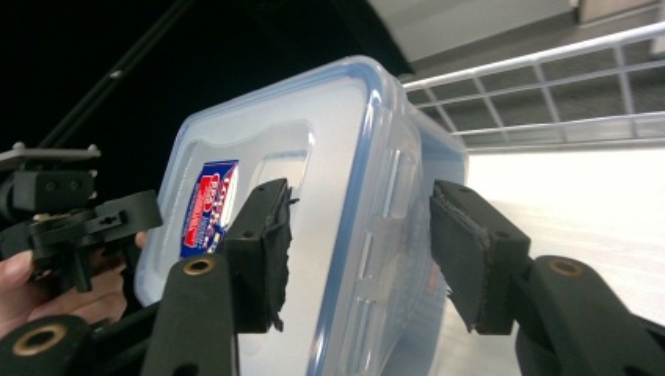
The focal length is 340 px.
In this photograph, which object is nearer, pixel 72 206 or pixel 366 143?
pixel 366 143

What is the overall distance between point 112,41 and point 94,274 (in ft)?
2.74

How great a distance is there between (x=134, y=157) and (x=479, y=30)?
141.4 centimetres

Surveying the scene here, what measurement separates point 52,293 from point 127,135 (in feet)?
2.68

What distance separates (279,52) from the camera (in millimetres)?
1081

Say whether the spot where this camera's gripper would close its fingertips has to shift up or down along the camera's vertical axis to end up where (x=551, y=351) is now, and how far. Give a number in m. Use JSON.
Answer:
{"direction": "down", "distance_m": 0.022}

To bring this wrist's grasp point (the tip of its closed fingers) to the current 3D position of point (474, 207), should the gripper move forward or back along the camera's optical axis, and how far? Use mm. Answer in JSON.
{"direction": "back", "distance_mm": 27}

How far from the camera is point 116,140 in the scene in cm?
93.1

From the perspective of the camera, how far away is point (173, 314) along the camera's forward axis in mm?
53

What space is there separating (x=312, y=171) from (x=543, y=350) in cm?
10.2

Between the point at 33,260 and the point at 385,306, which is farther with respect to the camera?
the point at 33,260

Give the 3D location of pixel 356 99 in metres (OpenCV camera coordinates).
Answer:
(0.009, -0.033, 0.127)

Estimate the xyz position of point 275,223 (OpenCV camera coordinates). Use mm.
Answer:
(-14, 9, 81)

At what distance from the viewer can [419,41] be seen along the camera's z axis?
156.7cm

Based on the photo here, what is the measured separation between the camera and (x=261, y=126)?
0.20 metres

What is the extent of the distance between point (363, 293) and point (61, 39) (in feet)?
3.42

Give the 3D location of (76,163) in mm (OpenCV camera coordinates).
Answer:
(-213, -20, 281)

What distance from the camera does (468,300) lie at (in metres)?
0.08

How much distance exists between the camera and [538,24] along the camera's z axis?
135.0cm

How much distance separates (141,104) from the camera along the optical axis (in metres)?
0.93

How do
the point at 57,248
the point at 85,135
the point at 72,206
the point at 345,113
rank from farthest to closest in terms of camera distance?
the point at 85,135 → the point at 72,206 → the point at 57,248 → the point at 345,113

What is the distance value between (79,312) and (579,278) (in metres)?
0.30

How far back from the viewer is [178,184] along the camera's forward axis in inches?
10.07

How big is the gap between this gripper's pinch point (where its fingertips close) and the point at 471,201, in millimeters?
36

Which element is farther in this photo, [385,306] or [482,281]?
[385,306]

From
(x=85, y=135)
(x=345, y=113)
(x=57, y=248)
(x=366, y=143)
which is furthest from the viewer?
(x=85, y=135)

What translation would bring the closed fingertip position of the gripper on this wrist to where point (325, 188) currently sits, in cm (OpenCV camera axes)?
(-1.1, -0.6, 1.6)
